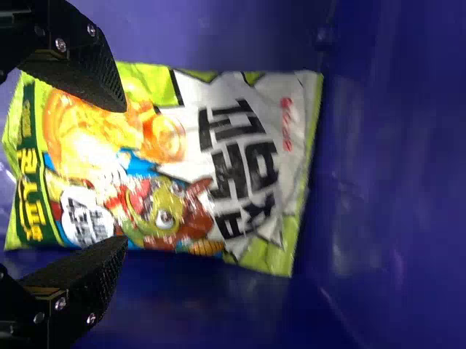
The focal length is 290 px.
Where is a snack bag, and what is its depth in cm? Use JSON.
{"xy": [198, 172], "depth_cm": 20.7}
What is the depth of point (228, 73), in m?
0.230
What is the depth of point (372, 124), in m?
0.179
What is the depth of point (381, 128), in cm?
17.0
